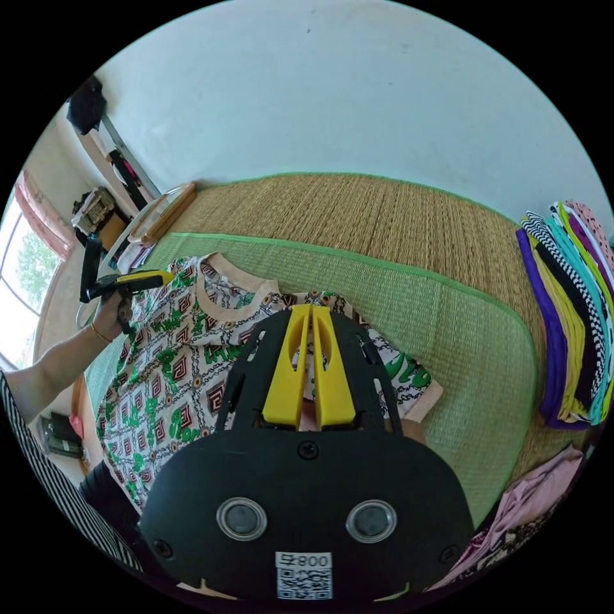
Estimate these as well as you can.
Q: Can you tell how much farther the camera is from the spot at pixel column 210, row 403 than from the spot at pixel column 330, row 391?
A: 17.1cm
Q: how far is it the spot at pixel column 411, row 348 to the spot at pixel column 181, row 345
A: 39.4cm
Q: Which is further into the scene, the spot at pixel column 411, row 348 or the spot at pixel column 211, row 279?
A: the spot at pixel column 211, row 279
